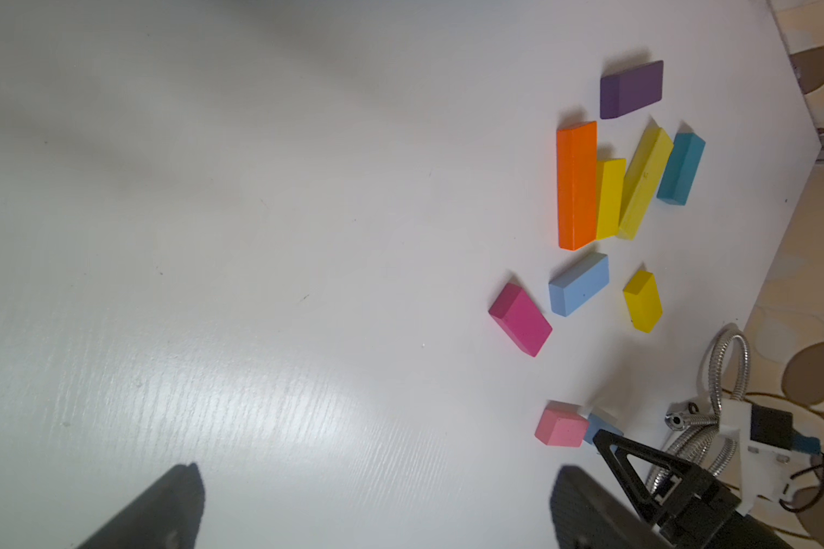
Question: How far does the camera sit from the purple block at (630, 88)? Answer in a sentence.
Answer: The purple block at (630, 88) lies at roughly 282 mm from the camera.

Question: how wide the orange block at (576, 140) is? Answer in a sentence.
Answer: The breadth of the orange block at (576, 140) is about 30 mm.

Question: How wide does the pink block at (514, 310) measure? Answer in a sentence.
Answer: From the image, the width of the pink block at (514, 310) is estimated at 33 mm.

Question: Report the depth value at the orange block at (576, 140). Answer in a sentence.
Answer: The range from the camera to the orange block at (576, 140) is 268 mm.

